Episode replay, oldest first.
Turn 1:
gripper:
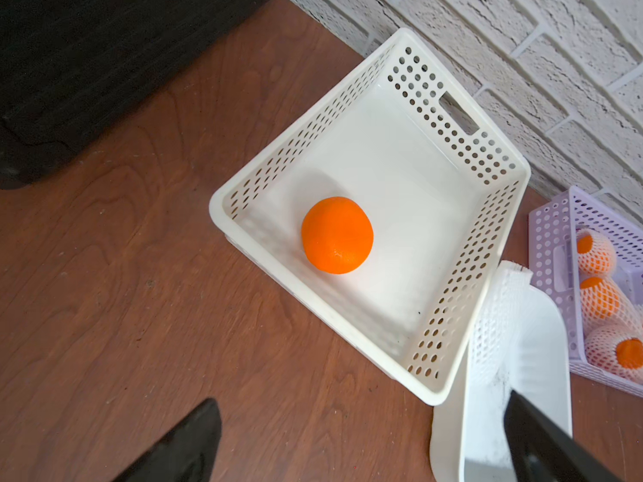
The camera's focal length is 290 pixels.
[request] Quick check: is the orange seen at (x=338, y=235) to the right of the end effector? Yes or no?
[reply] no
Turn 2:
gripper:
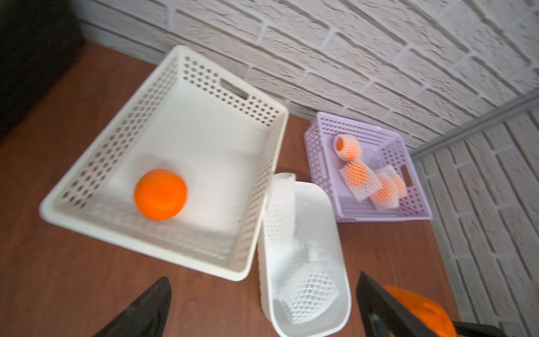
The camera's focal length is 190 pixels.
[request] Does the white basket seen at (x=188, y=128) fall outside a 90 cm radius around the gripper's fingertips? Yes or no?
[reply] no
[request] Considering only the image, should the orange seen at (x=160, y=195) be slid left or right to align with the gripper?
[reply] right
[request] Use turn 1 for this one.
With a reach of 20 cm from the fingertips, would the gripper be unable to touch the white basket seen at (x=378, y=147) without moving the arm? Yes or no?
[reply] yes
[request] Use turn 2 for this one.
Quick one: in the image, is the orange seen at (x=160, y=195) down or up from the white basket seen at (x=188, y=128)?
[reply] down
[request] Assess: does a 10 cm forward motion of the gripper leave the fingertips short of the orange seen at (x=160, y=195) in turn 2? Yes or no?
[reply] yes
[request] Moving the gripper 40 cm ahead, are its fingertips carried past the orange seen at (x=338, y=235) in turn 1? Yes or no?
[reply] yes
